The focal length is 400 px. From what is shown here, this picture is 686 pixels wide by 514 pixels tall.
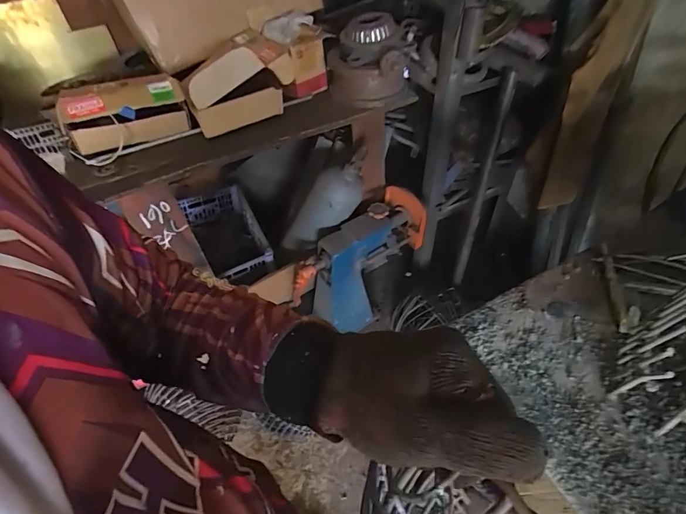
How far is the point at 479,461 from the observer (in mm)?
188

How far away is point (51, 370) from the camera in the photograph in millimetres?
175

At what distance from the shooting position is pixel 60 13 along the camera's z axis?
1.400 meters

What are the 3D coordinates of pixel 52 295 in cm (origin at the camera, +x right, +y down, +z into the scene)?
(-13.9, 1.9, 19.0)

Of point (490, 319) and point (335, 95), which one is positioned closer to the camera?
point (490, 319)

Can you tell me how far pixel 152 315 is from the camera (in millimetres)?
305

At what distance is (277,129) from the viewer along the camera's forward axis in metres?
1.035

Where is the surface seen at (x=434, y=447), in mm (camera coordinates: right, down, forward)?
(45, 95, 197)

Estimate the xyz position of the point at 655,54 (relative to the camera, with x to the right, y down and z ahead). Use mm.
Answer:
(780, -507, 991)

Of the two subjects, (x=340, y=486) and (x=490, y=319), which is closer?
(x=490, y=319)

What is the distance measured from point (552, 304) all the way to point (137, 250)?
18.15 inches

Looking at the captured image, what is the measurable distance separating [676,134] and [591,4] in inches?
13.67

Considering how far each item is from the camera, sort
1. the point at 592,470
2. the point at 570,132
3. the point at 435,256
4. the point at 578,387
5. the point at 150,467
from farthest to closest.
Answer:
the point at 435,256 > the point at 570,132 > the point at 578,387 > the point at 592,470 > the point at 150,467

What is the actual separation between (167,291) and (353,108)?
0.867 meters

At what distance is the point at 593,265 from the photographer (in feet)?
1.731

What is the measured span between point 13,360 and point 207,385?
0.530 ft

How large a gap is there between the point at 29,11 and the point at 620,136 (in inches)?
75.30

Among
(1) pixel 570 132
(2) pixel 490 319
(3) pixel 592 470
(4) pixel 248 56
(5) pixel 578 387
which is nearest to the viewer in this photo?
(3) pixel 592 470

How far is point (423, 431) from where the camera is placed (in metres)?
0.200

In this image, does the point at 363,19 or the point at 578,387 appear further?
the point at 363,19

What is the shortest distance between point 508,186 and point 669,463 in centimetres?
121.9

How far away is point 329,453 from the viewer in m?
1.228

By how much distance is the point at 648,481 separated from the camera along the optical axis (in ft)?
1.216
